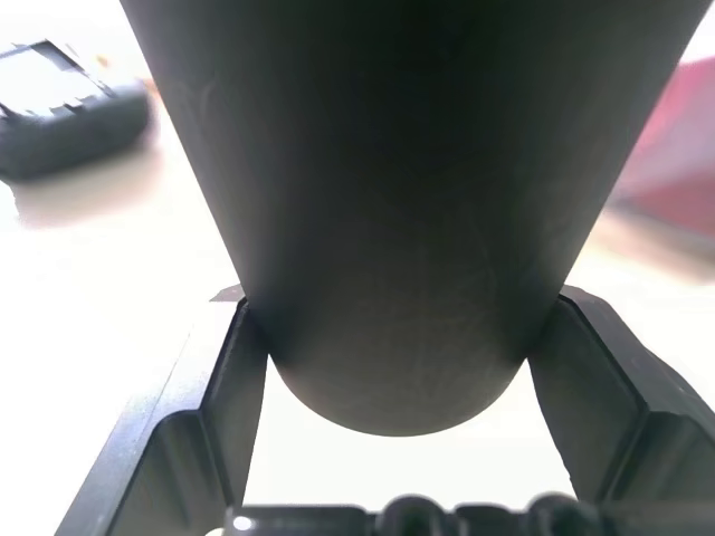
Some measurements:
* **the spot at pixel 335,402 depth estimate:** 3 in
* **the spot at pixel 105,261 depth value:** 7 in
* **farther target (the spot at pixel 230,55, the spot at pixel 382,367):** the spot at pixel 382,367
